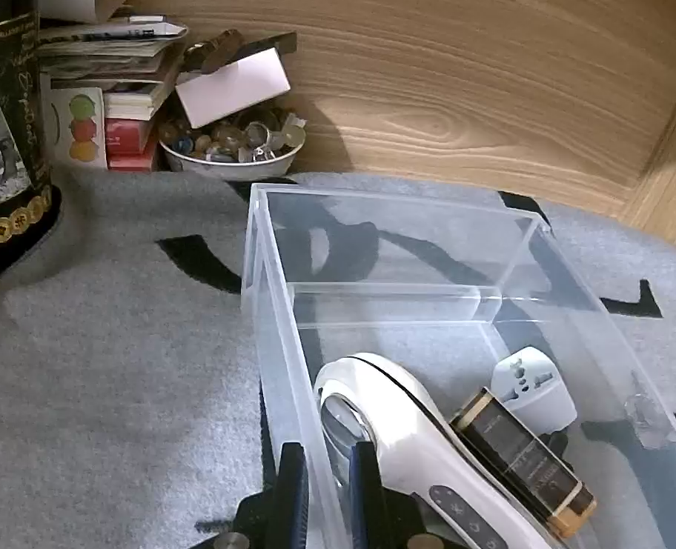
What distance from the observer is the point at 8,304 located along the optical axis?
19.2cm

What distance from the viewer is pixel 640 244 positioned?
0.39 metres

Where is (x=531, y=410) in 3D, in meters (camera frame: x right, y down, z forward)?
(0.089, 0.060, 0.188)

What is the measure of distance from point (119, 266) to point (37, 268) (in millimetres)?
49

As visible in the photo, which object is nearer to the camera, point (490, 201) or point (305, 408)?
point (305, 408)

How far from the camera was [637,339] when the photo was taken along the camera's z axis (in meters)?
0.30

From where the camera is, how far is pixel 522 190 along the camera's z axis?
0.46m

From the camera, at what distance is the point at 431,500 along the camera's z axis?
15.0 centimetres

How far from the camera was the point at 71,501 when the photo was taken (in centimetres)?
14.1

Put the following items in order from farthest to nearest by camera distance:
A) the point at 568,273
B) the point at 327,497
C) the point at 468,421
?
1. the point at 568,273
2. the point at 468,421
3. the point at 327,497

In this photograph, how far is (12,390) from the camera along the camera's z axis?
17.0 centimetres

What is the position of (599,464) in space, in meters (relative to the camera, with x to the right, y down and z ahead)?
(0.129, 0.088, 0.182)

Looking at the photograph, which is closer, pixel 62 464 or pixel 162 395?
pixel 62 464

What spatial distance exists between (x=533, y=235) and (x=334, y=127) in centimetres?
21.3

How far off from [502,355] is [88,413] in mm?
222

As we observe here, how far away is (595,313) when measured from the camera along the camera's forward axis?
0.19 meters

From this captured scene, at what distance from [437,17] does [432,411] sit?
32.2cm

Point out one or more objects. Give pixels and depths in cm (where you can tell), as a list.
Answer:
- clear plastic storage bin (510, 250)
- white plug adapter (532, 382): 19.2 cm
